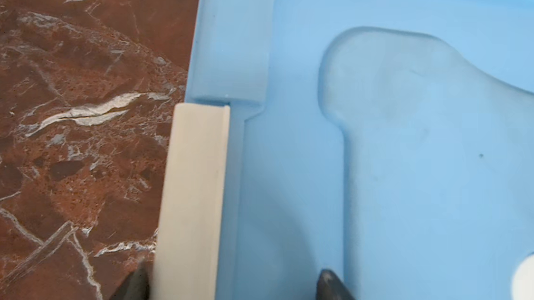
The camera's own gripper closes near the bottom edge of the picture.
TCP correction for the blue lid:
Right 8.4 cm / up 4.1 cm
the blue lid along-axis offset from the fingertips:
4.7 cm
